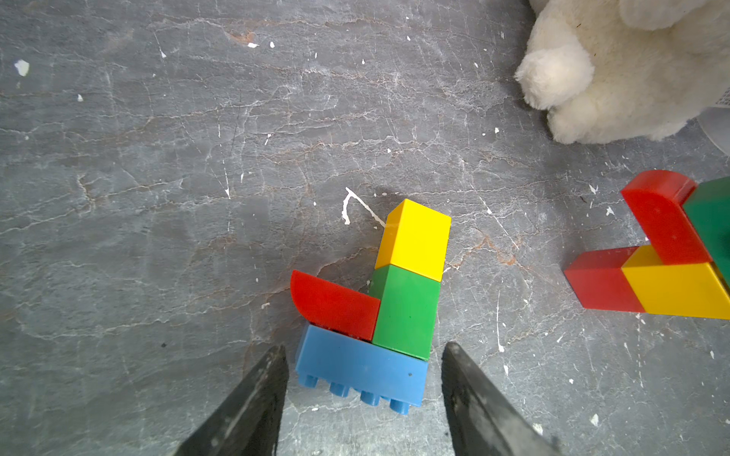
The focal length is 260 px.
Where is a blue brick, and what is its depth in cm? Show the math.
Position in the image: (351, 363)
Edges: (297, 352), (423, 391)
Size in pixels = sqrt((423 - 297)^2 + (391 - 352)^2) = 132 px
Actual size ≈ 6.5 cm
Depth = focal length * actual size / size in pixels = 260 * 6.5 / 132 = 12.8 cm
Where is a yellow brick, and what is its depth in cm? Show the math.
Position in the image: (414, 241)
Edges: (408, 270), (422, 205)
Size in pixels = sqrt((422 - 408)^2 + (270 - 205)^2) = 66 px
Actual size ≈ 3.7 cm
Depth = focal length * actual size / size in pixels = 260 * 3.7 / 66 = 14.6 cm
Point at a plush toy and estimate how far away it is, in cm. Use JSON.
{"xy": [624, 65], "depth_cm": 20.8}
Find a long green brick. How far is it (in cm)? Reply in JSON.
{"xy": [407, 292], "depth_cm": 13.8}
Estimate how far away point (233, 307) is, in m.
0.142
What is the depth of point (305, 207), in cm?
16.8
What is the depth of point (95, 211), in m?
0.138
